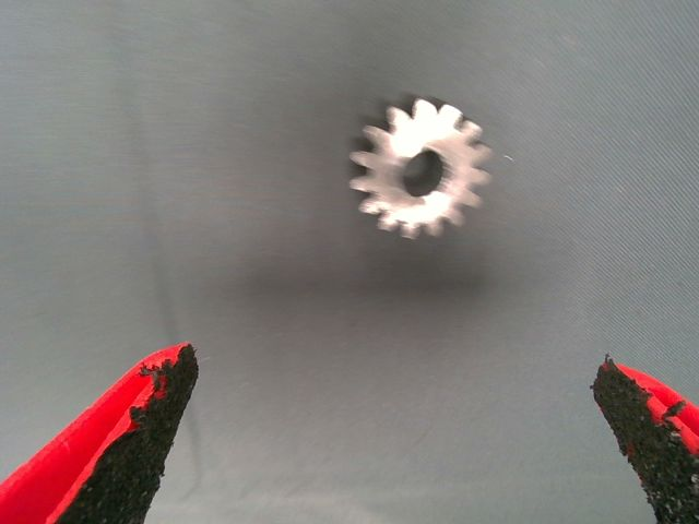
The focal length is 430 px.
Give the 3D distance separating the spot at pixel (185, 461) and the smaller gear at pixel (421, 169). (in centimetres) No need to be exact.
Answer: About 19 centimetres.
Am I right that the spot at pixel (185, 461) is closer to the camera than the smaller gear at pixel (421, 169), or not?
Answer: No.
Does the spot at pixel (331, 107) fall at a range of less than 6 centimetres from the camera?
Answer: No.
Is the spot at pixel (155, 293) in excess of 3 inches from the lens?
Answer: Yes.
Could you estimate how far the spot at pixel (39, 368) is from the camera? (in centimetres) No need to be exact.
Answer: It's 18 centimetres away.
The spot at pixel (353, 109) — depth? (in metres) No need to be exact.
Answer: The depth is 0.14 metres.
